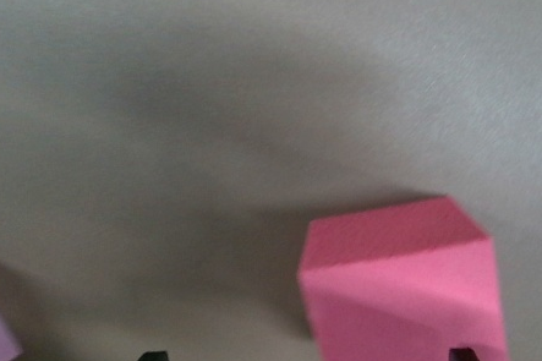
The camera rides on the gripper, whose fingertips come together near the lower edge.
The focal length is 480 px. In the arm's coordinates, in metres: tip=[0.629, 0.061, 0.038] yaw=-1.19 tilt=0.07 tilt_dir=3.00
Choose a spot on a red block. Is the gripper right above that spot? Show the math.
Red block: pixel (406, 310)
Where the gripper would land: (319, 304)
Gap right in the image ≈ 0.031 m
Gap up in the image ≈ 0.024 m
Image right, in the arm's axes = (cos(yaw), sin(yaw)) = (cos(-1.19), sin(-1.19)) = (0.372, -0.928)
Image up, in the arm's axes = (-sin(yaw), cos(yaw)) = (0.928, 0.372)
Move = gap right * image right + gap up * image up = 0.031 * (0.372, -0.928) + 0.024 * (0.928, 0.372) = (0.034, -0.020) m
Target = tip + move = (0.629, 0.061) + (0.034, -0.020) = (0.663, 0.041) m
Length of the move = sqrt(0.034^2 + (-0.020)^2) = 0.039 m
Lined up (within 0.02 m)? 0.039 >= 0.02, so no
